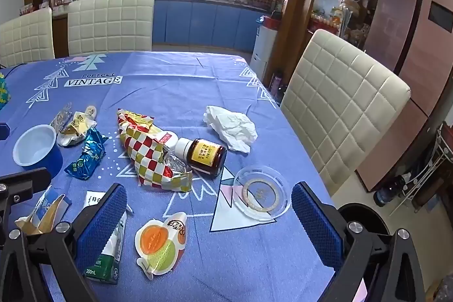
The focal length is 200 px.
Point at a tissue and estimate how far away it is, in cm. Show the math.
Position in the image: (233, 128)
Endpoints: (213, 106), (250, 144)
Size in pixels = sqrt((250 - 213)**2 + (144 - 106)**2) = 53 px
Actual size ~ 9.2 cm
Depth = focal length * actual size / size in pixels = 200 * 9.2 / 53 = 34.7 cm
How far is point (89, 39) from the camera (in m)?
0.697
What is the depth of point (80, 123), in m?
0.314
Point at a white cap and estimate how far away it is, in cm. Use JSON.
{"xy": [183, 145], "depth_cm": 28.8}
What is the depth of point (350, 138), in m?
0.420
